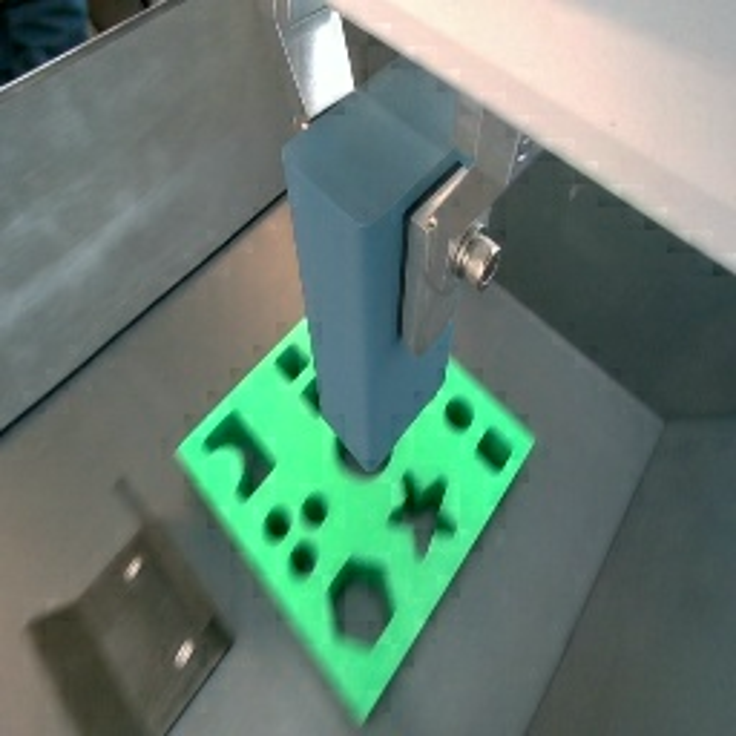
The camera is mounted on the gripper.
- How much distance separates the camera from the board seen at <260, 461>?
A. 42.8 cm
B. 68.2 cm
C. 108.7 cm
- A. 42.8 cm
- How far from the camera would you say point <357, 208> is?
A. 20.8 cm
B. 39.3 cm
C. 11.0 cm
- C. 11.0 cm
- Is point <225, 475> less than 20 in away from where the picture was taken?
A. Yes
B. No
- A. Yes
